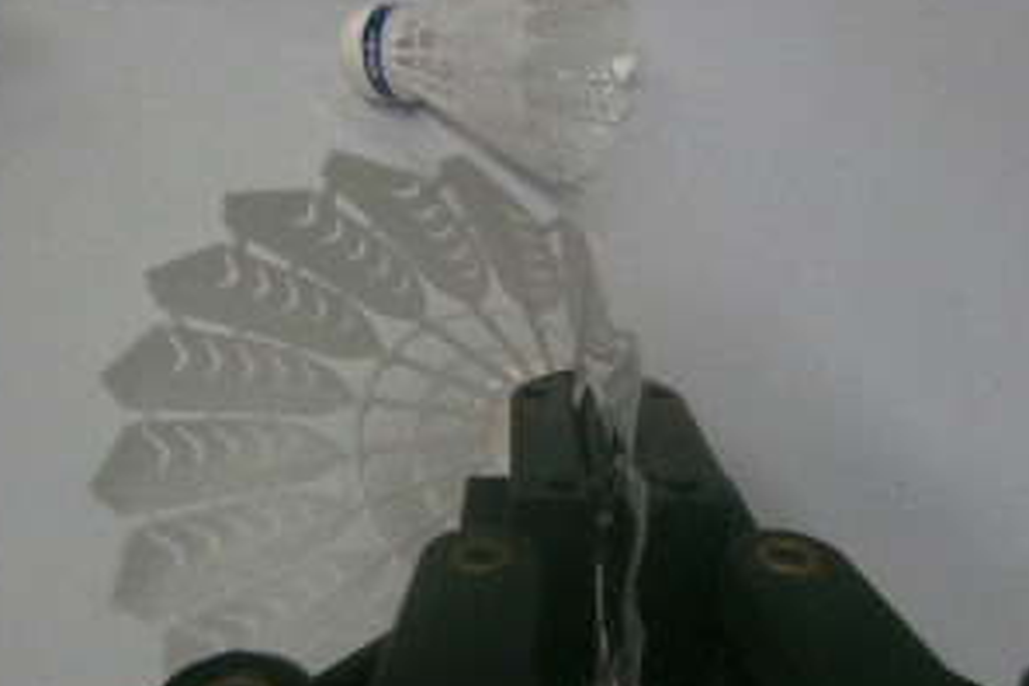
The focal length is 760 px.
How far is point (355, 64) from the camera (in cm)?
21.0
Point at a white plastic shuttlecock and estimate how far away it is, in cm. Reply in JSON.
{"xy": [514, 57], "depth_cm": 17.9}
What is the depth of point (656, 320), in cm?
19.2
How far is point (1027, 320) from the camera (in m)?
0.19
